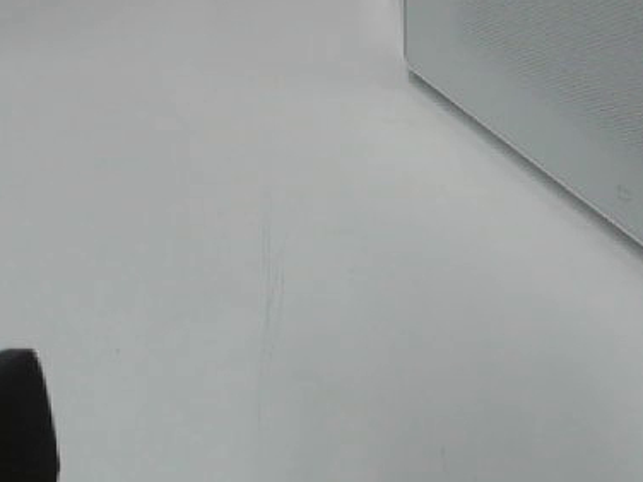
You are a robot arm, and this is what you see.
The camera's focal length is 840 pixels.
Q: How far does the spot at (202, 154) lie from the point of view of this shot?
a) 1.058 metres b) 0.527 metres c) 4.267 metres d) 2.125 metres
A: b
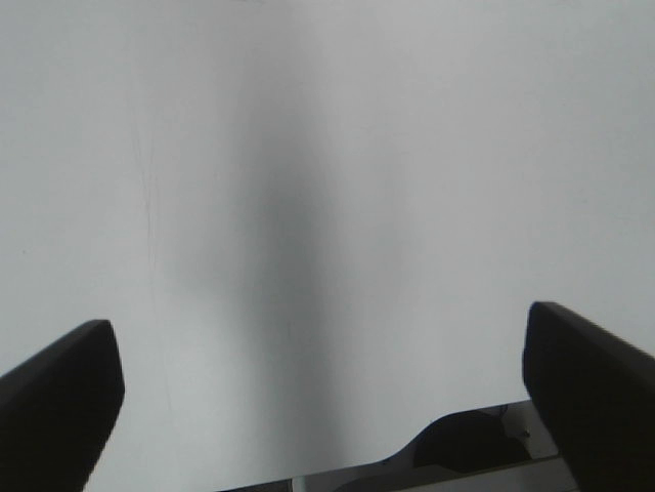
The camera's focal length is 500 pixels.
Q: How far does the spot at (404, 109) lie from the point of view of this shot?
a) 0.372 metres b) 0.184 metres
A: a
